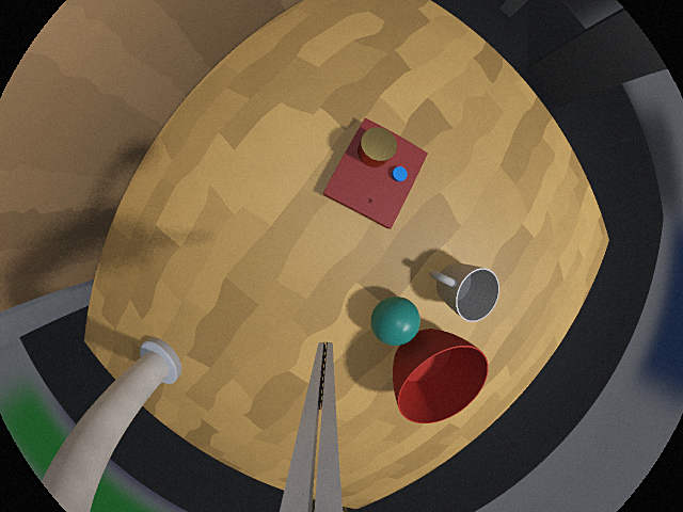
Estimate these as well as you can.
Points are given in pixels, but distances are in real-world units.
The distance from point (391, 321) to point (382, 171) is 181mm.
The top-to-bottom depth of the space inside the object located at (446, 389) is 85mm.
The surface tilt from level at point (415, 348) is 81°.
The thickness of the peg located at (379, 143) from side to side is 41mm.
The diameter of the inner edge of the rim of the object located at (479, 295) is 67mm.
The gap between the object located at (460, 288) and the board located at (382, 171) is 74mm.
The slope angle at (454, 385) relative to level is 79°.
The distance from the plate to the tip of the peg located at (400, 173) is 8mm.
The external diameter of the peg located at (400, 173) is 18mm.
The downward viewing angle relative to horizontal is 81°.
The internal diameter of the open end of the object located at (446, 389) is 130mm.
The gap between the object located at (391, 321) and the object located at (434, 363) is 11mm.
